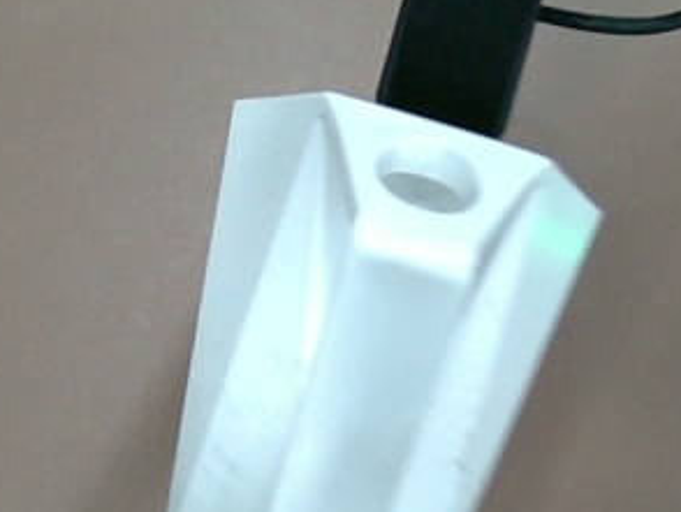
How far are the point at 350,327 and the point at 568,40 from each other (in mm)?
542

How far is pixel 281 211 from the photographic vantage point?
0.224 meters

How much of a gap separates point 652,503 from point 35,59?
1.675 feet

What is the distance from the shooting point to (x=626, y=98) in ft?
2.241

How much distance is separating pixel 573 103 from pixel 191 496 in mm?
523

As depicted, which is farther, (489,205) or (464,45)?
(464,45)

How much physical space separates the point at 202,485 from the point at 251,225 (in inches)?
2.69

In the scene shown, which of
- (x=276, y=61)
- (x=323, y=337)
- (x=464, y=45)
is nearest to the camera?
(x=323, y=337)

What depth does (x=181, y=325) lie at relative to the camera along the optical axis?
0.574m

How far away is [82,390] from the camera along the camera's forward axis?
55.1 centimetres

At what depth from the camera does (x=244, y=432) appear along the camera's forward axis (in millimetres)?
224

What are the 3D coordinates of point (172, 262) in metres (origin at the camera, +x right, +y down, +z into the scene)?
(-0.109, 0.005, 0.586)

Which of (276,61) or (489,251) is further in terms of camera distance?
(276,61)

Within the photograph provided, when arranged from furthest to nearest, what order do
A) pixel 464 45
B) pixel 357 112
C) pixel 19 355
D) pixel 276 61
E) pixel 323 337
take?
pixel 276 61 → pixel 19 355 → pixel 464 45 → pixel 357 112 → pixel 323 337

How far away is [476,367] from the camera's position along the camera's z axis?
211 millimetres

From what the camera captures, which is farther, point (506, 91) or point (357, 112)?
point (506, 91)

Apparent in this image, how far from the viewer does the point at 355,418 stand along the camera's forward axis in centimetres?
21.3

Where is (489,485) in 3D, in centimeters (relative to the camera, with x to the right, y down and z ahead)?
(9.7, 14.9, 57.3)

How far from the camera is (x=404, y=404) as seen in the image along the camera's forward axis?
212 millimetres

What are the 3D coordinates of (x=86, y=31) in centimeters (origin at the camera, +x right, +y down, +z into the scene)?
(-17.5, -15.4, 62.9)

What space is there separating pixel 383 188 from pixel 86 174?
0.422 m

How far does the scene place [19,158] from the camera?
592mm

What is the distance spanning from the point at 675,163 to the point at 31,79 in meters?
0.463
